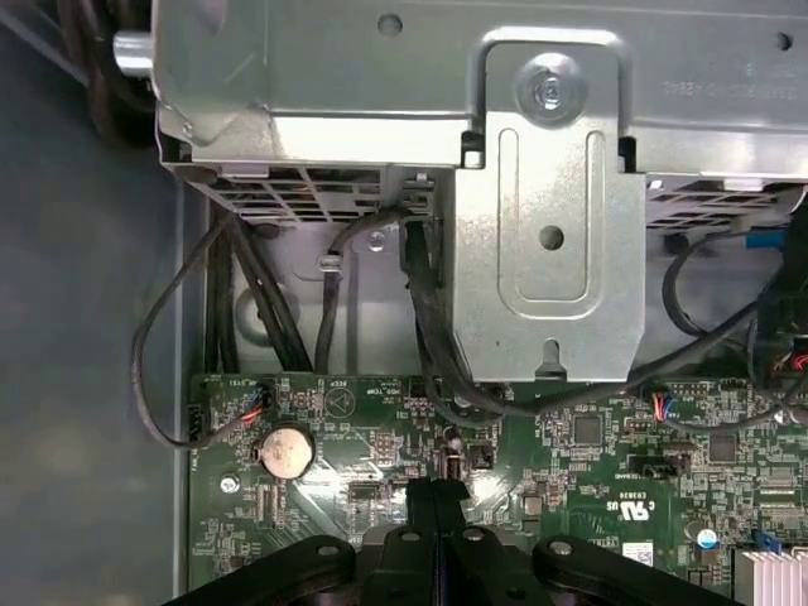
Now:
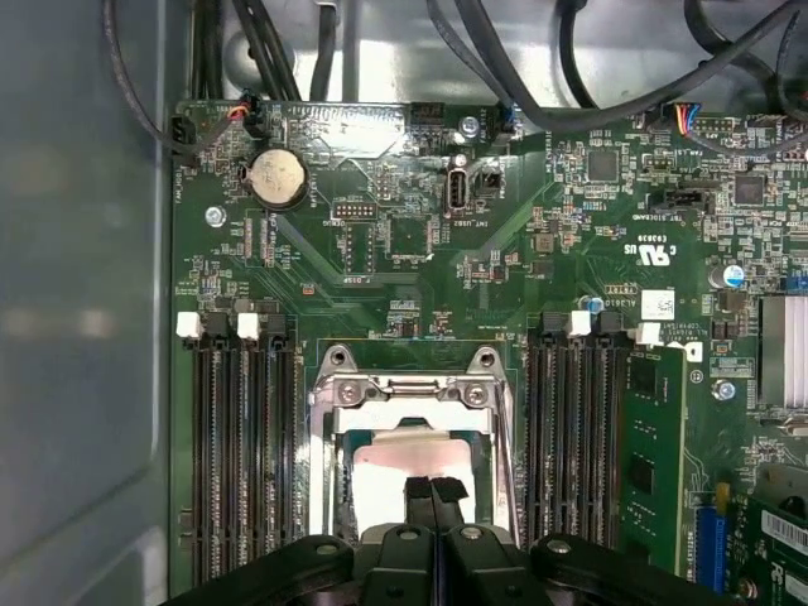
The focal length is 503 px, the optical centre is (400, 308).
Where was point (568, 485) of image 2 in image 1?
out of view
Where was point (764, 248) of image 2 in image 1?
[736, 501]
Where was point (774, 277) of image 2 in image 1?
[745, 528]
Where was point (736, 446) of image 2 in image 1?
out of view
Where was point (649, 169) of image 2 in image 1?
[630, 431]
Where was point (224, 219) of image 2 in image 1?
[237, 485]
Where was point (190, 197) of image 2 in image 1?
[205, 465]
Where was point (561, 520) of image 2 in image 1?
out of view
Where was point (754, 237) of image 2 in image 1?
[727, 492]
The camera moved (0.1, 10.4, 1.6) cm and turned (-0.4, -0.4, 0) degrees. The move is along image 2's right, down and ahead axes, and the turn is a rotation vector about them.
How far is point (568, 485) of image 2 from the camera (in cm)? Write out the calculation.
In image 1: out of view, so can't triangulate
Depth ≈ 18.9 cm
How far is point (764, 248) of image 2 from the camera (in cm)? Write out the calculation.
In image 1: (736, 501)
Lens distortion: small
With the camera's turn undone = (736, 501) rotated by (0.4, 0.4, 0) degrees = (740, 498)
Parallax in y = 498 - 248 = 250 px
Pixels from centre = 498 - 308 = 190 px
Depth = (focal length * move down - pixels from centre * move ahead) / parallax = (503 * 10.4 - 190 * 1.6) / 250 = (5231.2 - 304) / 250 = 4927.2 / 250 = 19.7 cm
